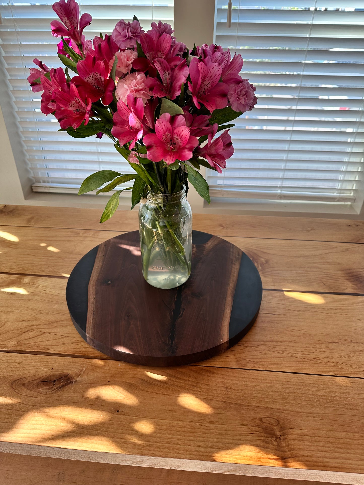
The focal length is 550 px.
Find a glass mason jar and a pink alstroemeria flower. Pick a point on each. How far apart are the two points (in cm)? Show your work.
Glass mason jar: pixel (166, 238), depth: about 106.0 cm
Pink alstroemeria flower: pixel (170, 140), depth: about 84.0 cm
Gap across the image: about 14.8 cm
Depth gap = 106.0 - 84.0 = 22.0 cm
Straight-line distance = sqrt(gap across the image^2 + depth gap^2) = sqrt(14.8^2 + 22.0^2) = 26.5 cm
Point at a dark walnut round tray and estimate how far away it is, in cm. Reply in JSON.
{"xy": [163, 311], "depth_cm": 108.3}
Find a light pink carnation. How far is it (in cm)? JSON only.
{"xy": [133, 87], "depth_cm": 82.8}
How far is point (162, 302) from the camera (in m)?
1.105
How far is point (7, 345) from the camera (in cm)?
105.9
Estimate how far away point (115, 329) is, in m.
1.046
